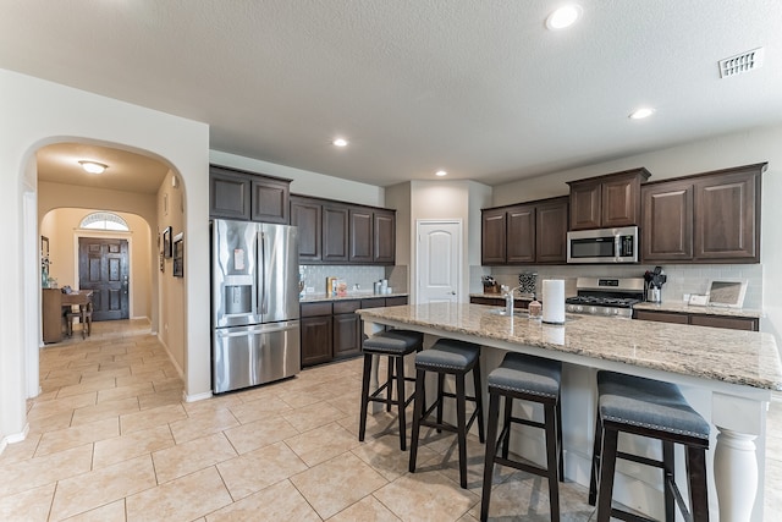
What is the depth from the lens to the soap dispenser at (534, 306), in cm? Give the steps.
Opposite edges: (535, 294), (536, 319)
True span across the line of sight ≈ 17.7 cm
Span in the image = √((536 − 535)² + (319 − 294)²) = 25 px
Focal length ≈ 340 px
Depth = focal length × true span / span in the image = 340 × 17.7 / 25 = 240.7 cm
